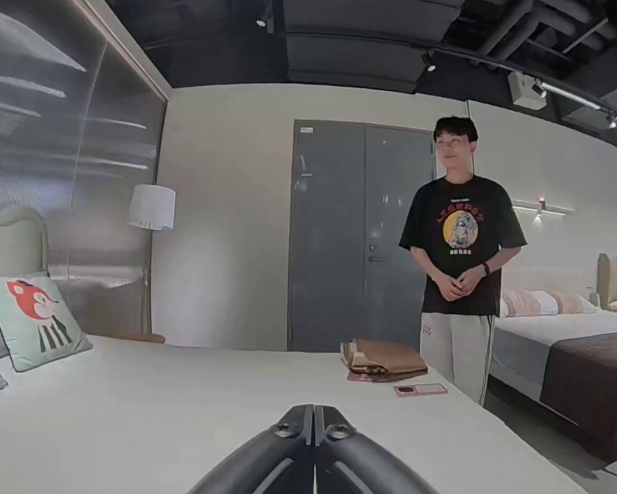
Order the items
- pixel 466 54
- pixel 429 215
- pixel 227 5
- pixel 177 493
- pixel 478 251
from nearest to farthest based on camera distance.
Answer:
pixel 177 493 < pixel 478 251 < pixel 429 215 < pixel 466 54 < pixel 227 5

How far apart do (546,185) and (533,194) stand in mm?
273

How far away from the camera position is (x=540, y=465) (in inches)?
16.15

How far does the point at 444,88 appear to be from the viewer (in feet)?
10.25

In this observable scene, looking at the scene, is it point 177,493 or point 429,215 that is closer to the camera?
point 177,493

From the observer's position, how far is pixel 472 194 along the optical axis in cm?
123.8

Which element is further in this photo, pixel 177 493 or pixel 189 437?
pixel 189 437

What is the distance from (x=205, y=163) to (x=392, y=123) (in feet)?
6.32

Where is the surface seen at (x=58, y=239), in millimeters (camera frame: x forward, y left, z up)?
(1600, 1567, 78)

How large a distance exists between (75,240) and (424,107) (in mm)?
3406

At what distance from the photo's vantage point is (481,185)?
4.070 ft

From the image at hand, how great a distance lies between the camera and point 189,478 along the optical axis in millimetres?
435

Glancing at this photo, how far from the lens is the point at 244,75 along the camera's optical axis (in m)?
3.07

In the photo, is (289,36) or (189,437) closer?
(189,437)

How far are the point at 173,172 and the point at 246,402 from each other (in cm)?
276.4

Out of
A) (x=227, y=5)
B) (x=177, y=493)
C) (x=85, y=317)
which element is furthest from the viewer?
(x=227, y=5)

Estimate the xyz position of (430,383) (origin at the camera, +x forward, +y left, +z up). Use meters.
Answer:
(0.938, -0.407, -0.450)

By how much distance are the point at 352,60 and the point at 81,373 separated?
306.5cm

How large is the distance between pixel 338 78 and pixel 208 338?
2872mm

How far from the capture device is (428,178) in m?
3.03

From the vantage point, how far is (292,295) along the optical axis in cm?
293.7

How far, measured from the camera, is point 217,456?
1.707 ft

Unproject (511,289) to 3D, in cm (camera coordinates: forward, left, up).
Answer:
(282.7, -210.6, -41.7)
